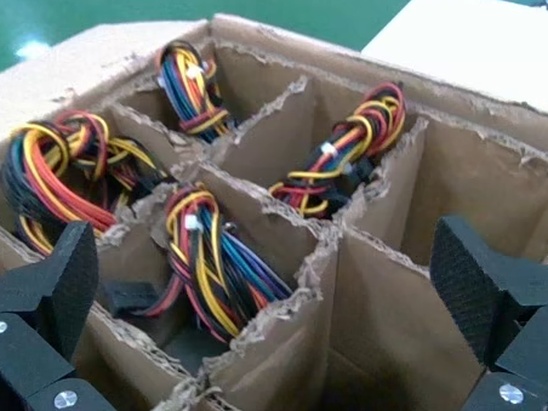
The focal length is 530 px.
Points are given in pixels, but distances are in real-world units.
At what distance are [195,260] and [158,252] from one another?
0.063m

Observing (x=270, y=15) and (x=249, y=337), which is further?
(x=270, y=15)

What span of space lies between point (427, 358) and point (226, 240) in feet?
0.383

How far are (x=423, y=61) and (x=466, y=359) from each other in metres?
0.673

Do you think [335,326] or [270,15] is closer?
[335,326]

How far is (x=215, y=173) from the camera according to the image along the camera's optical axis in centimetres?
26.2

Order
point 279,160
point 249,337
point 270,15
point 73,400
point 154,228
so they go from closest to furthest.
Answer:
1. point 73,400
2. point 249,337
3. point 154,228
4. point 279,160
5. point 270,15

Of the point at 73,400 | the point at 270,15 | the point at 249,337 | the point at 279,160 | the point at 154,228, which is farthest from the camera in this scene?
the point at 270,15

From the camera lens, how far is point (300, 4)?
244.7 cm

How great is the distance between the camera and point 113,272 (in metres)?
0.242

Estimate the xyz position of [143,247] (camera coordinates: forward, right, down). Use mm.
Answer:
(255, -64, 21)

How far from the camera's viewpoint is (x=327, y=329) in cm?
29.0

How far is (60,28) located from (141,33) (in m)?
2.253

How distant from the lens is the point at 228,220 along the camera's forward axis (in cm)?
27.0

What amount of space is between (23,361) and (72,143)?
0.200 meters

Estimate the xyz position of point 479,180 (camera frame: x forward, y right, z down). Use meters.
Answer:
(0.301, 0.112, -0.014)

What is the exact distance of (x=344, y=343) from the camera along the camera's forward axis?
29.4 cm

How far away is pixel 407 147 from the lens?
0.925 ft

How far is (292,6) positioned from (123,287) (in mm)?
2416

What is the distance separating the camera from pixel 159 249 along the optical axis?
0.868 ft

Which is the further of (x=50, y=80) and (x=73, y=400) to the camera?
(x=50, y=80)

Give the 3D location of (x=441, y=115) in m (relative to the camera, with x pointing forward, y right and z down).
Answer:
(0.295, 0.090, -0.049)

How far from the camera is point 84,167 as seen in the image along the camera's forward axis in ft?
0.918
